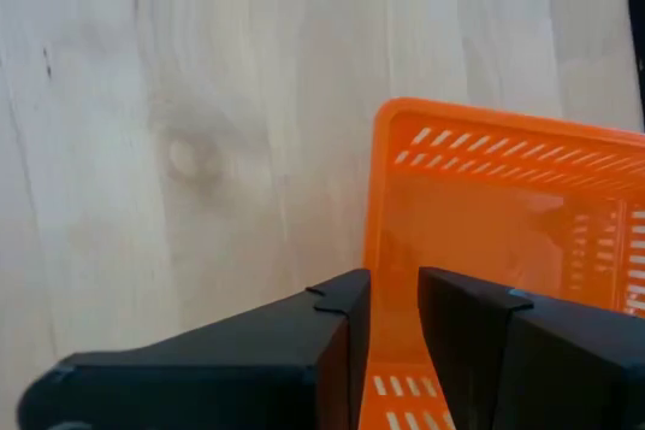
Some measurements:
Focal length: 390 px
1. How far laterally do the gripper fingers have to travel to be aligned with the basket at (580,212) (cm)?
Roughly 11.7 cm right for the basket at (580,212).
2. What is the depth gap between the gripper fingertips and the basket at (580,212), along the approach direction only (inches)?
4.3 in ahead.
